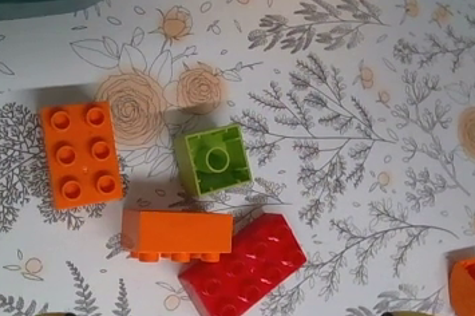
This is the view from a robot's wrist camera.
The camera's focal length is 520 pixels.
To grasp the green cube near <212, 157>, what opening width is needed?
3.5 centimetres

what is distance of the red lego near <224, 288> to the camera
26.7 centimetres

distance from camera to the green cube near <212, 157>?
27.5 centimetres

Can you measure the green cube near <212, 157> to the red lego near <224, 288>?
6.8 centimetres

